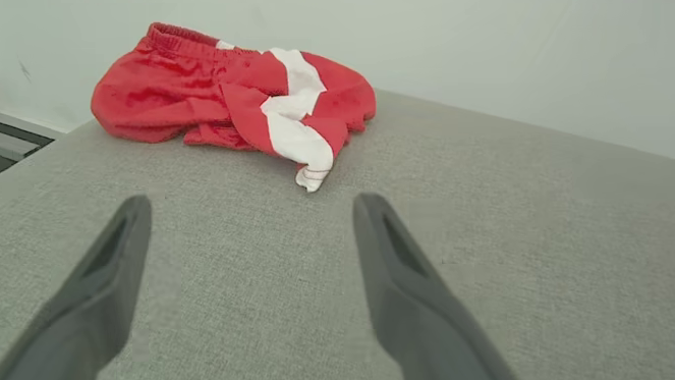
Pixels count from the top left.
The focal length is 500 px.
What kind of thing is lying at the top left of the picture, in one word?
Garment
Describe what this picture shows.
Two grey gripper fingers reach over a grey surface, with a crumpled red and white garment lying near a pale wall.
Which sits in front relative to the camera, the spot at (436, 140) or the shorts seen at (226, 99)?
the shorts seen at (226, 99)
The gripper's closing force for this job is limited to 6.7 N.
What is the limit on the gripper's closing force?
6.7 N
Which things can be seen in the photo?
A red and white garment, a grey surface, a pale wall and two gripper fingers.
